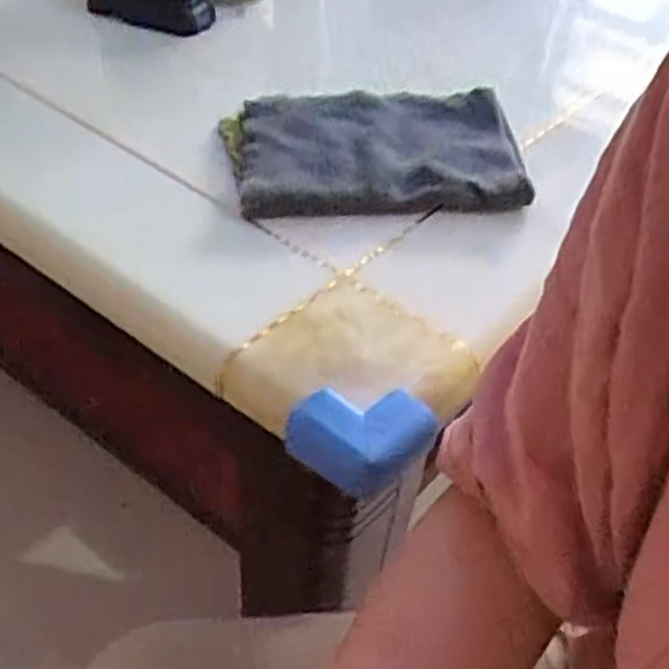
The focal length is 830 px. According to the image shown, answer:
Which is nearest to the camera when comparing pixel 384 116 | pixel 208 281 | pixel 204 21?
pixel 208 281

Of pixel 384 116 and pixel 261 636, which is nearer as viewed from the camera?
pixel 261 636

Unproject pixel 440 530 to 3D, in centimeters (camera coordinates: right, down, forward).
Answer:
(5.0, 9.1, 38.1)

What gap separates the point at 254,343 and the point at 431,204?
0.595 ft

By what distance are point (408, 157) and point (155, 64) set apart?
1.041 feet

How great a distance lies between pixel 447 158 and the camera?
627 mm

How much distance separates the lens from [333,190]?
1.939ft

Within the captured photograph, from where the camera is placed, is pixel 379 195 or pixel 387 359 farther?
pixel 379 195

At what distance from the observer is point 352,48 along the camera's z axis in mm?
1193

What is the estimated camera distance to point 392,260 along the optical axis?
0.554m

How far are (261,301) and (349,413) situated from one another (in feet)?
0.466

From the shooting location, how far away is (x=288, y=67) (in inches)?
39.05

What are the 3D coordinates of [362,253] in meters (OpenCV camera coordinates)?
(0.019, -0.053, 0.563)

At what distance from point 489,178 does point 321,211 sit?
0.124 metres

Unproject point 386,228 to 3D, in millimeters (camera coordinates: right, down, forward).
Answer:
(36, -72, 582)

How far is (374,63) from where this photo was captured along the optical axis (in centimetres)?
131.7

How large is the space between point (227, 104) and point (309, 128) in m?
0.337

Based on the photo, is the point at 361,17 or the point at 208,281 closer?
the point at 208,281

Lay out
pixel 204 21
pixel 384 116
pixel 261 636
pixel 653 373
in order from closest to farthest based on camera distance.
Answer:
pixel 653 373 < pixel 261 636 < pixel 384 116 < pixel 204 21

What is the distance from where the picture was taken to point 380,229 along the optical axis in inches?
22.83

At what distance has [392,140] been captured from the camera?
640 mm

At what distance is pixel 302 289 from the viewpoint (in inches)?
22.35

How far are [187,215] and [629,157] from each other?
0.729 m
